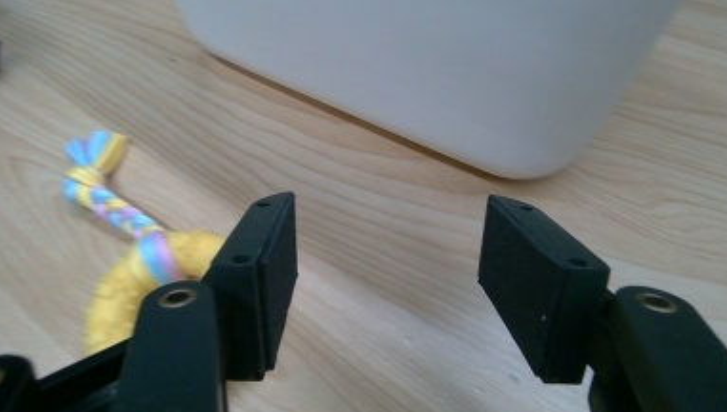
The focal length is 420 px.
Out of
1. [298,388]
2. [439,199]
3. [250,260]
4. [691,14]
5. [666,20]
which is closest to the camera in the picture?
[250,260]

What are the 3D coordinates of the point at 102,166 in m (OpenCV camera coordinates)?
(-0.139, -0.021, 0.216)

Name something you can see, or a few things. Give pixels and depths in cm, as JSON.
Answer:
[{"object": "toy", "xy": [130, 279], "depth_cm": 16.2}]

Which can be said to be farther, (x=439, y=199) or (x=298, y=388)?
(x=439, y=199)

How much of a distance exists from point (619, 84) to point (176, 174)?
0.20 meters

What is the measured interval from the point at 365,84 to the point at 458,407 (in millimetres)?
136

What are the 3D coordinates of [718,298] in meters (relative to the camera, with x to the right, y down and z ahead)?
(0.142, 0.037, 0.167)

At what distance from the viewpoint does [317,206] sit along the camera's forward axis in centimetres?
20.0

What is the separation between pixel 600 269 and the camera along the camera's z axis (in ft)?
0.23

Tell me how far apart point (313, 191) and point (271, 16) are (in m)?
0.08

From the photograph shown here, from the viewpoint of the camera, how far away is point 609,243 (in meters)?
0.18

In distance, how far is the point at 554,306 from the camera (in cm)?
7.4

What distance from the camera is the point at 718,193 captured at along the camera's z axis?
0.19m

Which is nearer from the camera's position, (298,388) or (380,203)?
(298,388)

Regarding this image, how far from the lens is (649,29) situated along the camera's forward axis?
125 millimetres

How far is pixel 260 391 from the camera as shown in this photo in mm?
155

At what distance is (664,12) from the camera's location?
0.400ft

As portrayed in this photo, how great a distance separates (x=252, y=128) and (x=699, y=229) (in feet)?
0.72
